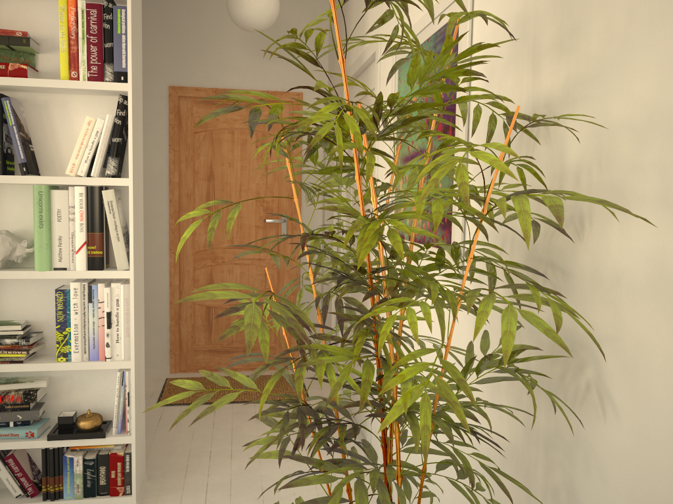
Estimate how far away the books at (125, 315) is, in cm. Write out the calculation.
Edge pixels: (125, 280), (125, 360)
Real span ~ 32.7 cm
Apparent span = 360 - 280 = 80 px
Focal length ~ 580 px
Depth = focal length * real span / apparent span = 580 * 32.7 / 80 = 237.1 cm
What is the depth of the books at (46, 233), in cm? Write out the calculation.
Edge pixels: (45, 184), (45, 271)
Real span ~ 34.0 cm
Apparent span = 271 - 184 = 87 px
Depth = focal length * real span / apparent span = 580 * 34.0 / 87 = 226.7 cm
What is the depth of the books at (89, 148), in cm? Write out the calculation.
Edge pixels: (101, 119), (81, 176)
Real span ~ 24.0 cm
Apparent span = sqrt((101 - 81)**2 + (176 - 119)**2) = 60 px
Depth = focal length * real span / apparent span = 580 * 24.0 / 60 = 232.0 cm
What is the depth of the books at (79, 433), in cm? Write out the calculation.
Edge pixels: (48, 433), (110, 429)
Real span ~ 24.8 cm
Apparent span = sqrt((110 - 48)**2 + (433 - 429)**2) = 62 px
Depth = focal length * real span / apparent span = 580 * 24.8 / 62 = 232.0 cm
